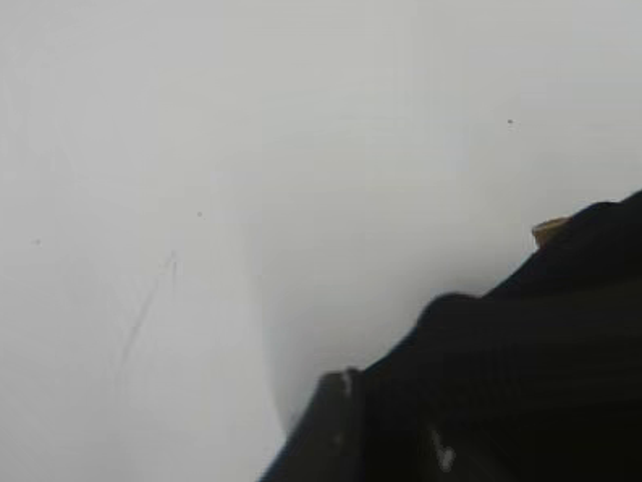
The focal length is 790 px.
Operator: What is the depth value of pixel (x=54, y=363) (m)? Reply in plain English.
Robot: Pixel (x=54, y=363) is at a depth of 0.299 m.
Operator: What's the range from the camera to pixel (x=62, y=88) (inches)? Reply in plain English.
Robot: In camera coordinates, pixel (x=62, y=88) has a depth of 14.6 in.
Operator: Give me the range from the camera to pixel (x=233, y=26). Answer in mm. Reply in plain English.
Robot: Pixel (x=233, y=26) sits 423 mm from the camera.
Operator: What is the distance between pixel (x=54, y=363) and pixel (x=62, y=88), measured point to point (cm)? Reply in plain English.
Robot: As the crow flies, pixel (x=54, y=363) to pixel (x=62, y=88) is 13.7 cm.
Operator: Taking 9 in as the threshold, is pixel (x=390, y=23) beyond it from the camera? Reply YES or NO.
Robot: YES
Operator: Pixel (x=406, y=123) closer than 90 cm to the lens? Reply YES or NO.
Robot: YES
